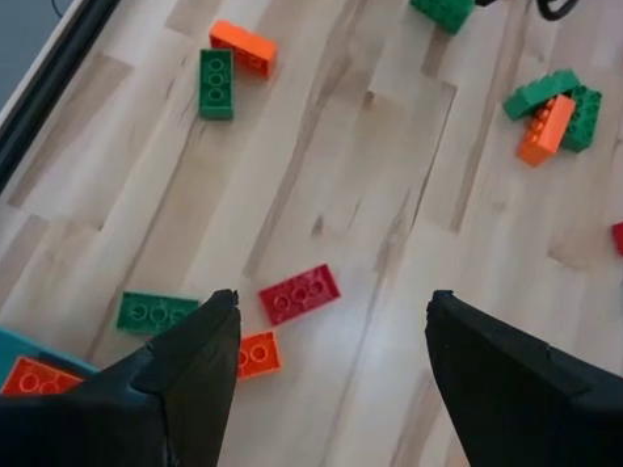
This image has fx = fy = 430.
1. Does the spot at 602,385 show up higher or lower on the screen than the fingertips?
lower
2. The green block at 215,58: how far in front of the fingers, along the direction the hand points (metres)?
0.35 m
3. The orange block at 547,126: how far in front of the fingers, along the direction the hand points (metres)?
0.32 m
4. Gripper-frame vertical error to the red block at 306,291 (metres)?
down 0.11 m
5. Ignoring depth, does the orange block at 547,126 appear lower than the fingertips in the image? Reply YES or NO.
NO
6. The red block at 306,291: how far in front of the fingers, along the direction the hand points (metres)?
0.22 m
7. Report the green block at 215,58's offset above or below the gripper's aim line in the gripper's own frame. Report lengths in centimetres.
up 8 cm
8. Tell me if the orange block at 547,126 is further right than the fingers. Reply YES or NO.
YES
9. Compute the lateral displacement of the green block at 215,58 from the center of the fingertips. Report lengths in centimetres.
left 9 cm
